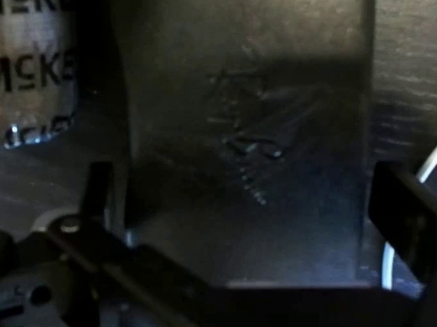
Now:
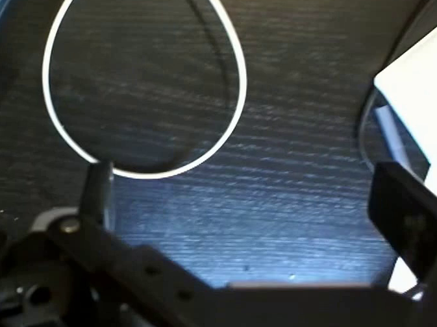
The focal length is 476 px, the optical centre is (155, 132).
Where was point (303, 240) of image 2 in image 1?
out of view
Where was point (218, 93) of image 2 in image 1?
out of view
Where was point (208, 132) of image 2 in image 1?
out of view
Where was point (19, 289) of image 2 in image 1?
on the gripper
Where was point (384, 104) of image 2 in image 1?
out of view
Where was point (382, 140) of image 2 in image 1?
out of view
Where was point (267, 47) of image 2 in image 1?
out of view
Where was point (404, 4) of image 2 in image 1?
out of view
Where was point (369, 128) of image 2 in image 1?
out of view
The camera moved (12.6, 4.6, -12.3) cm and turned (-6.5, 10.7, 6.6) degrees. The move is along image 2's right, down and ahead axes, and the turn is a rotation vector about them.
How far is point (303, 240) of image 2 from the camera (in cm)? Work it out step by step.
In image 1: out of view, so can't triangulate
Depth by eye ≈ 38.8 cm
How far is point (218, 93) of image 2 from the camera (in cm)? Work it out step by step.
In image 1: out of view, so can't triangulate
Depth by eye ≈ 33.1 cm
